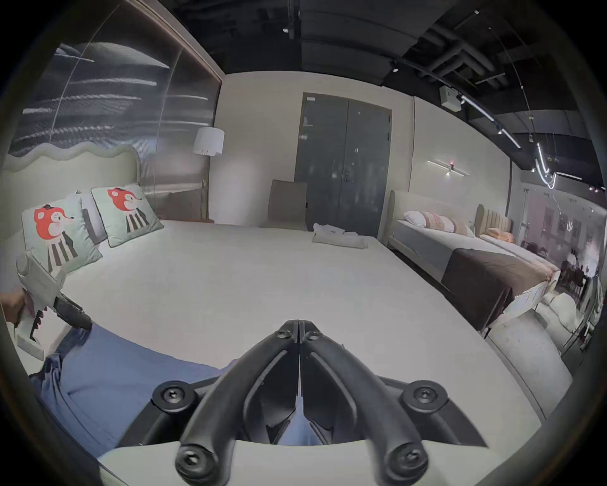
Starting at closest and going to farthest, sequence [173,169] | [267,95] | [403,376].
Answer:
[403,376] → [173,169] → [267,95]

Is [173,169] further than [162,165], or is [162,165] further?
[173,169]

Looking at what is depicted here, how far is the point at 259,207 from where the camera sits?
8.645 ft

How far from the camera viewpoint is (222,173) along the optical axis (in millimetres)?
2432

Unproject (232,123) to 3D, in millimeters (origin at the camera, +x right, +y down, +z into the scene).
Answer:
(-1088, -1849, 2233)

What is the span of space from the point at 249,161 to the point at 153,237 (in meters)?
2.043

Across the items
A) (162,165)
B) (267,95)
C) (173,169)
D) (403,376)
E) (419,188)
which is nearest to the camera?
(403,376)

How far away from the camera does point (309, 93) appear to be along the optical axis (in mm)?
2130

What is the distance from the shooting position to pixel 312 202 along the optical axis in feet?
8.772

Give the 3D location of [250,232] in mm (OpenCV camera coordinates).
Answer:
(-309, -66, 1019)

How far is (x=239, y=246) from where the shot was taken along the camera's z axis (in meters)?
0.795

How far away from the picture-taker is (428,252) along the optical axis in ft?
5.472

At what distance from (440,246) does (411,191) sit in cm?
149.5

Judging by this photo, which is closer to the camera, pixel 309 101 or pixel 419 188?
pixel 309 101

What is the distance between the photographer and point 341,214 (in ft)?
9.006

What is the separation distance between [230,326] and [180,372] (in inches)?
5.88

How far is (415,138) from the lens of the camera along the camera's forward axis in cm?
230.6

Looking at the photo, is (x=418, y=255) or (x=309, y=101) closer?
(x=418, y=255)

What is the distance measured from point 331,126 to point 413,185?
5.430 ft

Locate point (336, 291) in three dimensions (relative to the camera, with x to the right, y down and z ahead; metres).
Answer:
(0.099, 0.140, 0.516)

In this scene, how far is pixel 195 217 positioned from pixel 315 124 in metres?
2.221

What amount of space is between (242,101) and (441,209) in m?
3.722

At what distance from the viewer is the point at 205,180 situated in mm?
2384
